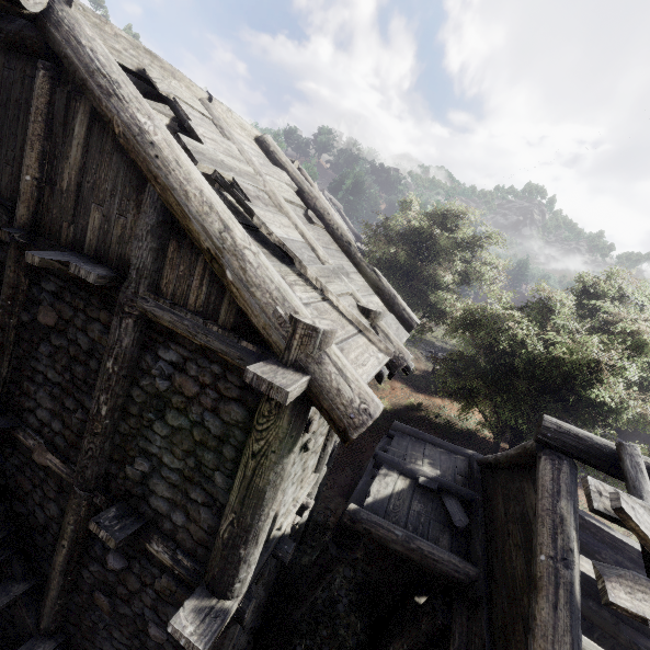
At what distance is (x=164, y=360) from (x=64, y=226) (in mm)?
2524

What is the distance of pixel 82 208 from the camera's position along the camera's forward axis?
472 centimetres

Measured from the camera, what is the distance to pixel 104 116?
13.9 ft

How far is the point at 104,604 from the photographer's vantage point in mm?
4915

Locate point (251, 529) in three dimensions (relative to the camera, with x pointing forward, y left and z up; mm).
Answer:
(3944, 823, -2285)

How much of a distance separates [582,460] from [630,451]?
675 millimetres

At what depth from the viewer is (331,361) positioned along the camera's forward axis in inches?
142

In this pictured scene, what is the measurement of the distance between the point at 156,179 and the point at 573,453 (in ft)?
21.4

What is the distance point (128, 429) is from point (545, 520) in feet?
17.7

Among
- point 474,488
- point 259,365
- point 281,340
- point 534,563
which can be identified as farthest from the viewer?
point 474,488

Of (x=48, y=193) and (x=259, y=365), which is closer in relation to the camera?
(x=259, y=365)

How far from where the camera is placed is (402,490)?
304 inches

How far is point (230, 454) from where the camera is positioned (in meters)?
4.17

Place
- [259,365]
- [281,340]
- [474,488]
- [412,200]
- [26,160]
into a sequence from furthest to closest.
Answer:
[412,200], [474,488], [26,160], [281,340], [259,365]

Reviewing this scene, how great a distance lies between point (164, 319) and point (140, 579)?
11.8 ft

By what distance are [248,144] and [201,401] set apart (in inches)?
241

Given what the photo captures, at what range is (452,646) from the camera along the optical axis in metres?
5.18

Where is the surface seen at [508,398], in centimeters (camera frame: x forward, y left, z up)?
(1122, -576, -230)

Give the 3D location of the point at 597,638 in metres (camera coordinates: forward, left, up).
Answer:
(9.15, -6.89, -7.91)

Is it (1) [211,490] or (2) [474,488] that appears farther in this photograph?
(2) [474,488]

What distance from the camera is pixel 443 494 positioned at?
25.7 ft

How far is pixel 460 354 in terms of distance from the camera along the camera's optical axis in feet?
48.4

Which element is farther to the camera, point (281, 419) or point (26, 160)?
point (26, 160)
